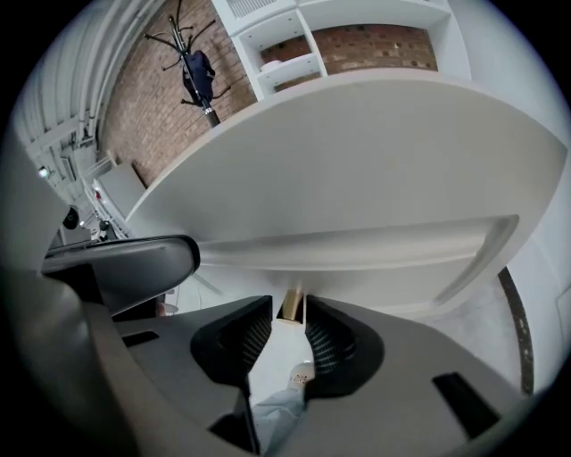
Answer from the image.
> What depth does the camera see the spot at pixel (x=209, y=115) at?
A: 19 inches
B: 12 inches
A
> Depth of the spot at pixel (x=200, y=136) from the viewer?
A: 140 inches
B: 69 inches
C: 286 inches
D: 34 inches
D
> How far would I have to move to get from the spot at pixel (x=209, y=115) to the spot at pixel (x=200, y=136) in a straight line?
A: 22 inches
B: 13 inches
A
